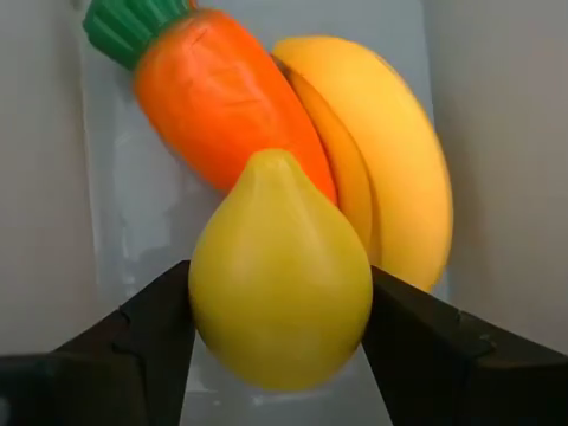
Shift the hand to face the yellow banana: how much over and up or down in inches? right: 1.1 inches / up: 1.3 inches
